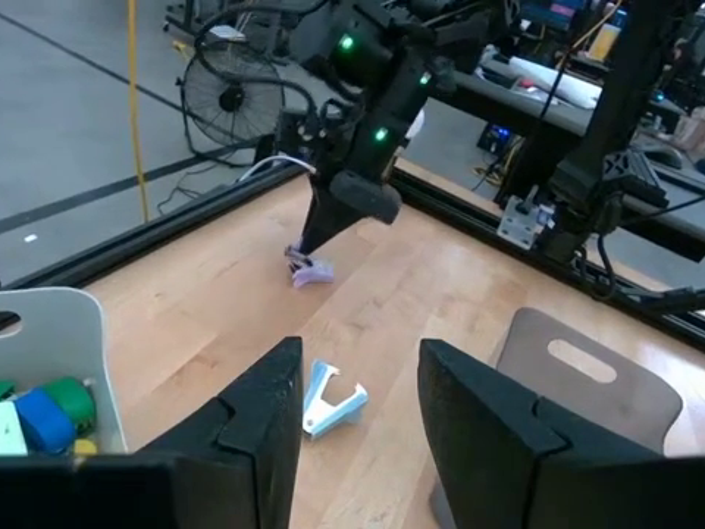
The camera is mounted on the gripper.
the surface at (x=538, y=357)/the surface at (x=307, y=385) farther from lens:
The surface at (x=538, y=357)
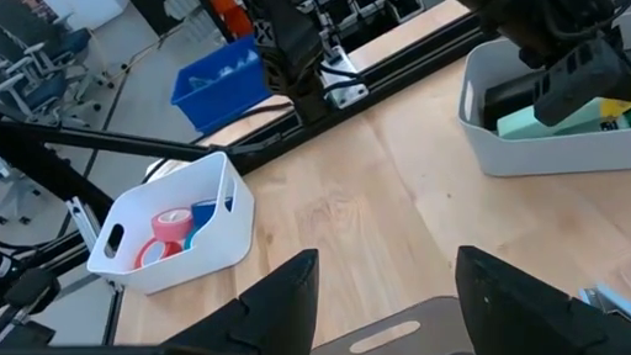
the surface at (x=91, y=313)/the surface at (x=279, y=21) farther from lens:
The surface at (x=91, y=313)
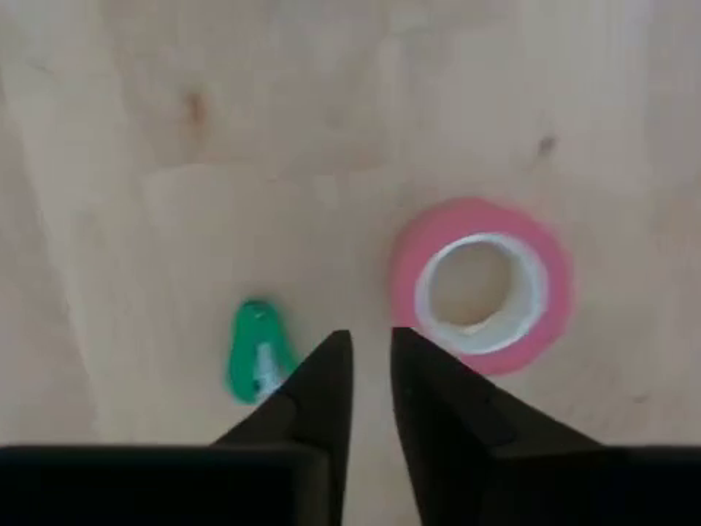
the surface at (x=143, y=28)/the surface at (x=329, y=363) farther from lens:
The surface at (x=143, y=28)
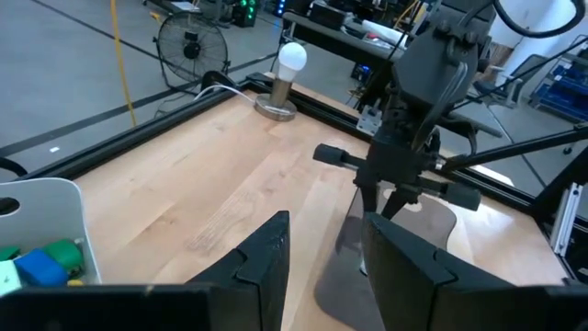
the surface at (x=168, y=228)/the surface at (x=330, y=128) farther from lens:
The surface at (x=330, y=128)
